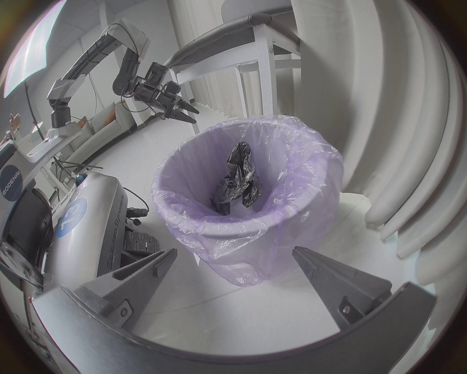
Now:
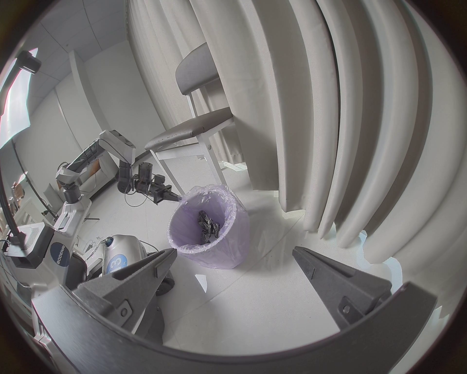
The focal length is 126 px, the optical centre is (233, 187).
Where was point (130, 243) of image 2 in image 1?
[106, 185]
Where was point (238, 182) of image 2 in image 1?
hidden
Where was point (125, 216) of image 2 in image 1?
[128, 166]
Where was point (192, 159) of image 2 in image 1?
[217, 117]
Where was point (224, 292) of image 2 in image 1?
[235, 294]
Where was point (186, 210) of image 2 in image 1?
[205, 144]
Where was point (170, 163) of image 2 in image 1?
hidden
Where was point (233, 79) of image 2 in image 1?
out of view
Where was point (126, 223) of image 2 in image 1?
[127, 173]
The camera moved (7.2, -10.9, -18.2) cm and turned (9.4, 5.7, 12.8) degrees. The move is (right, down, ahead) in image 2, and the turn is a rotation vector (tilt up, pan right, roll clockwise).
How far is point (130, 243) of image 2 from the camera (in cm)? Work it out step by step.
In image 1: (106, 185)
Lens distortion: too large to triangulate
Depth ≈ 35.4 cm
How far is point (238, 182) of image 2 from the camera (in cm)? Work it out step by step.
In image 1: hidden, so can't triangulate
Depth ≈ 81.7 cm
